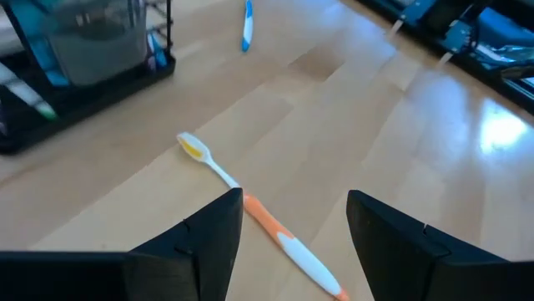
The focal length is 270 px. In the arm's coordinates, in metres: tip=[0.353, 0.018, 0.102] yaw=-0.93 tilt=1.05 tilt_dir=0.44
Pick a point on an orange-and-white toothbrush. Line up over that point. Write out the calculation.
Orange-and-white toothbrush: at (268, 230)
Spot straight below the gripper: (233, 270)
Gap right in the image ≈ 0.024 m
Gap up in the image ≈ 0.031 m
Image right, in the arm's axes = (cos(yaw), sin(yaw)) = (cos(-0.93), sin(-0.93)) = (0.598, -0.802)
Image up, in the arm's axes = (-sin(yaw), cos(yaw)) = (0.802, 0.598)
Move = gap right × image right + gap up × image up = 0.024 × (0.598, -0.802) + 0.031 × (0.802, 0.598) = (0.039, -0.001) m
New position = tip + move = (0.353, 0.018) + (0.039, -0.001) = (0.392, 0.017) m
Length of the move = √(0.039² + (-0.001)²) = 0.039 m
Lined up to begin with (within 0.02 m)? 0.039 ≥ 0.02, so no
